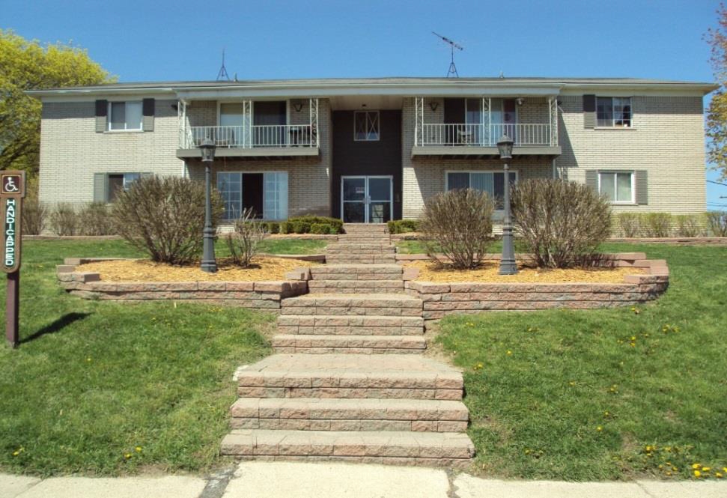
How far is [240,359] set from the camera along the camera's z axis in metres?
5.95

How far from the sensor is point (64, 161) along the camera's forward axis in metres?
20.4

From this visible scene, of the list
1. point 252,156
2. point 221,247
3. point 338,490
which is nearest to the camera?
point 338,490

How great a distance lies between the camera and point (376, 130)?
2048 cm

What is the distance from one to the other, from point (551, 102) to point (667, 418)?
16.1 m

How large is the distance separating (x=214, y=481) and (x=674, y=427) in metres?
3.91

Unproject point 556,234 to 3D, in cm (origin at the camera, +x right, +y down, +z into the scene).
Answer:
(314, -24, 864)

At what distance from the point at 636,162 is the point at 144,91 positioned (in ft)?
60.6

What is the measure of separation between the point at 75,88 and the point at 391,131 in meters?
12.1

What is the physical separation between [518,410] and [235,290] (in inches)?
168

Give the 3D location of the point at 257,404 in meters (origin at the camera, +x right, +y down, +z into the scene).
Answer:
(-0.99, 1.45, 4.98)

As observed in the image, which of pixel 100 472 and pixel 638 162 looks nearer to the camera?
pixel 100 472

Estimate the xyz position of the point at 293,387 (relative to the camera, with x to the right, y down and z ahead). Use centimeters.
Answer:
(-69, 136, 523)

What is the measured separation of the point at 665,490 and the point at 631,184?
1797cm

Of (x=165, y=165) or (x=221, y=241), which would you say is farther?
(x=165, y=165)

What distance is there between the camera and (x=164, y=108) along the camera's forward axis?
2011 cm

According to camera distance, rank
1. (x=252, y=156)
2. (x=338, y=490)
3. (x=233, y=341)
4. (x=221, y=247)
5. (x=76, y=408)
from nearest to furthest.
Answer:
(x=338, y=490)
(x=76, y=408)
(x=233, y=341)
(x=221, y=247)
(x=252, y=156)

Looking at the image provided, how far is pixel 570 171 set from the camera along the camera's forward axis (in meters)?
19.5

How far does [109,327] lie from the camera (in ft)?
21.4

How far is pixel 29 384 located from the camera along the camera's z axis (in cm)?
525

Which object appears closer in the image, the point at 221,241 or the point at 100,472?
the point at 100,472

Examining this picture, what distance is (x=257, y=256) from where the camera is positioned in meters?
10.3

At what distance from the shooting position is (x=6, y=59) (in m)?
28.5
